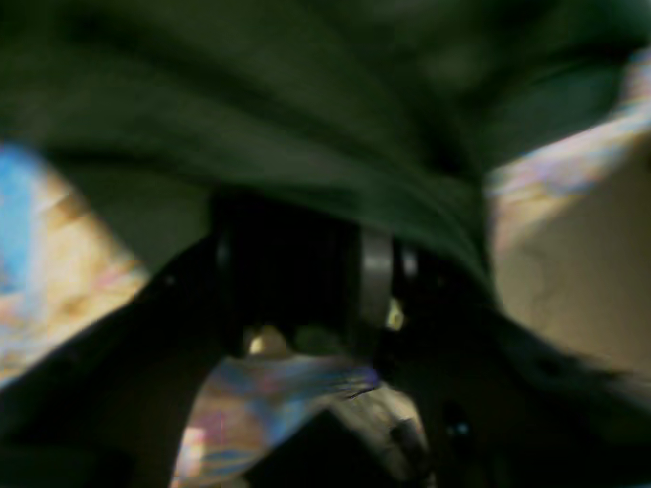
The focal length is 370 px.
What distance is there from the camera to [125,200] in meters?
0.116

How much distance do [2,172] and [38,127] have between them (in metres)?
0.020

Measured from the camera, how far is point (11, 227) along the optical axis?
11.6cm

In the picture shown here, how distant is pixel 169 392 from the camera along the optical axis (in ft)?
0.248

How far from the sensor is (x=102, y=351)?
0.196 feet

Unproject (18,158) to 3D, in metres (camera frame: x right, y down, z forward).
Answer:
(-0.095, -0.026, 0.110)

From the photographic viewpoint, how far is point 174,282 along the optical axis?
8.2cm

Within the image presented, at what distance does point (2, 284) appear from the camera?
117mm

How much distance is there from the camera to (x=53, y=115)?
0.356ft

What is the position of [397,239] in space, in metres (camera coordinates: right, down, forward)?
(0.017, -0.001, 0.090)

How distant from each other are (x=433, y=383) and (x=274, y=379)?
7.4cm

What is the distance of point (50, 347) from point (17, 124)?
7.3cm

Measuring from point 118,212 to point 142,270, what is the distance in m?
0.021

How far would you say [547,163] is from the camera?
0.536 feet

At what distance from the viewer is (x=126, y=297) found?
5.01 inches

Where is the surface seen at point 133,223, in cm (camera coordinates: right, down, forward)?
(-6.2, -0.7, 11.8)

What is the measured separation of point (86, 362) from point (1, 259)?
91 millimetres
